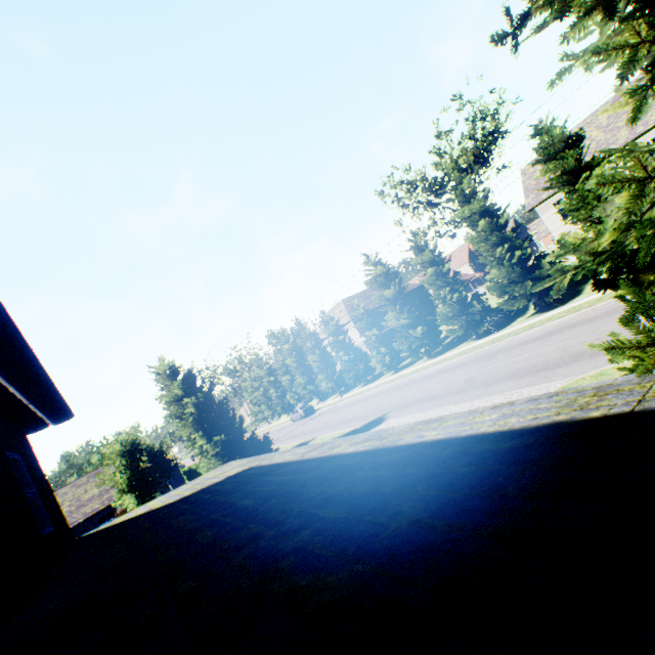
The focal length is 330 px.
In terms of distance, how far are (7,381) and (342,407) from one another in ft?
98.0

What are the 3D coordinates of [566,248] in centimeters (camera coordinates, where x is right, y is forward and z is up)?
(221, 304, 74)

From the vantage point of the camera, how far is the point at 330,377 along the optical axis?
41.4 metres

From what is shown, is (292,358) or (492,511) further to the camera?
(292,358)

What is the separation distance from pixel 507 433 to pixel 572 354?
12929 millimetres

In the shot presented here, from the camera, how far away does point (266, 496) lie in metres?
4.11

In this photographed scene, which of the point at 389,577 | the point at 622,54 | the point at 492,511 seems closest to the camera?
the point at 389,577

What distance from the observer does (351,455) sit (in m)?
4.65

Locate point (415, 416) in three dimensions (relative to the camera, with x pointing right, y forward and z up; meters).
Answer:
(4.48, 16.78, -4.54)

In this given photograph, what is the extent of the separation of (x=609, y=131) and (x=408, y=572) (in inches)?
1464

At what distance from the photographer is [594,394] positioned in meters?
3.01

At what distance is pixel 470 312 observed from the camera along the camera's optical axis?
2734 centimetres

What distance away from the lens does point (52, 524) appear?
6473mm

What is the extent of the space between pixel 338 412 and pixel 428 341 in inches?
431

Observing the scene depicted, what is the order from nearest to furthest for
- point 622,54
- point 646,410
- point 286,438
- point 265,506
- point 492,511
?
1. point 492,511
2. point 646,410
3. point 622,54
4. point 265,506
5. point 286,438

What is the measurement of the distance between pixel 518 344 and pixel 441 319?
968 centimetres

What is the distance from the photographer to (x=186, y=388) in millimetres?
20406

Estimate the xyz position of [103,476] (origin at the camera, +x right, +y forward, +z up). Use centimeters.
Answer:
(-1449, 2122, -965)

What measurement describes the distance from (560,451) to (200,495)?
6855 millimetres

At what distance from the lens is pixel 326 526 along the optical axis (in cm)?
231

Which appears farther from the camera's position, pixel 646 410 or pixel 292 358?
pixel 292 358

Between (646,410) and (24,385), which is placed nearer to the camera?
(646,410)

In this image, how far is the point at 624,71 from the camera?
251cm
